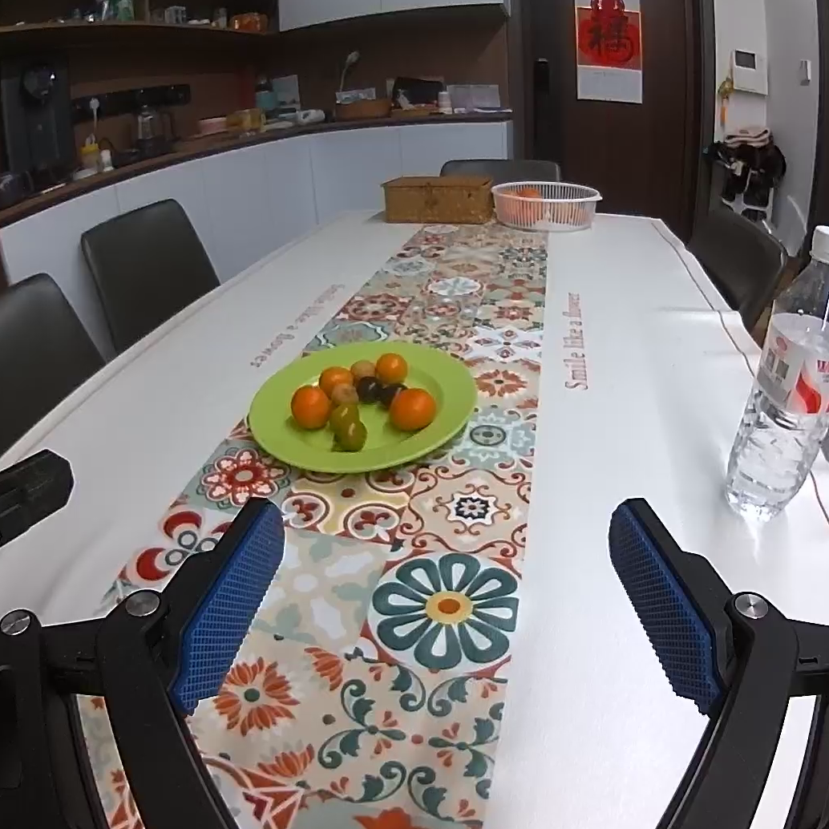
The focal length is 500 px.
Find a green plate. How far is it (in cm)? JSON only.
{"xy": [432, 371], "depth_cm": 51.5}
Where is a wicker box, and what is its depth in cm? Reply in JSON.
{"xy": [463, 201], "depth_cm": 111.8}
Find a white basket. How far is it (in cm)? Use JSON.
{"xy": [557, 204], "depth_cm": 102.8}
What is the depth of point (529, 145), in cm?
222.4
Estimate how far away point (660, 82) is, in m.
2.01
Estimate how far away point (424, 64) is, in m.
2.03
